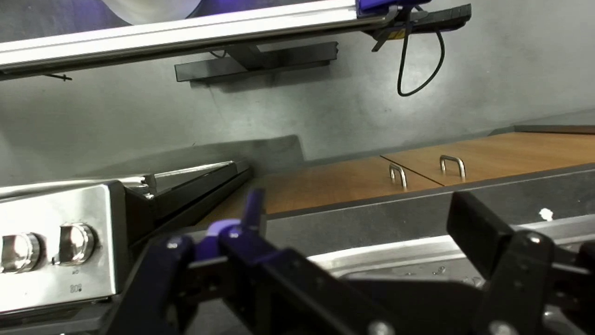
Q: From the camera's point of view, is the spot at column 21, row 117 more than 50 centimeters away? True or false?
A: true
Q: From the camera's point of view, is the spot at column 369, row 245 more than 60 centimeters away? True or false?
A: false
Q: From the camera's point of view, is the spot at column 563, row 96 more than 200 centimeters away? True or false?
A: false
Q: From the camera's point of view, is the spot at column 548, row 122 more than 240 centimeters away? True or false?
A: false
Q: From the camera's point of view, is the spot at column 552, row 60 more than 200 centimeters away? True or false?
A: false
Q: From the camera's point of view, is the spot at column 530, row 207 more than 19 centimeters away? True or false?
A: true
